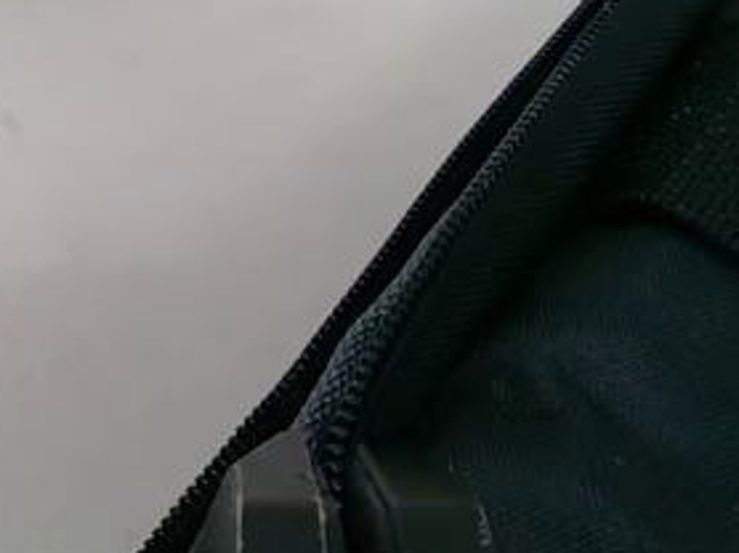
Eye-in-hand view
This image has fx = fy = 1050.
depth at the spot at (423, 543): 7.1 cm.
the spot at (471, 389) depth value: 10.6 cm.
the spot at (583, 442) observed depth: 10.5 cm.
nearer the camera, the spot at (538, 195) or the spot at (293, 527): The spot at (293, 527).
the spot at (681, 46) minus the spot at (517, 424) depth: 3.0 cm.
